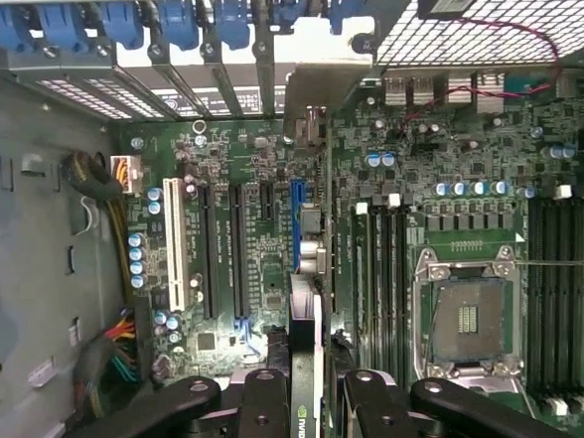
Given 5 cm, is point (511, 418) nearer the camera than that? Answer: No.
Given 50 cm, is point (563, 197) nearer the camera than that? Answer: Yes.
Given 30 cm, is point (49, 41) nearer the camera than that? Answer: Yes.
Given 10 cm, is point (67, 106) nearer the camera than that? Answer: No.
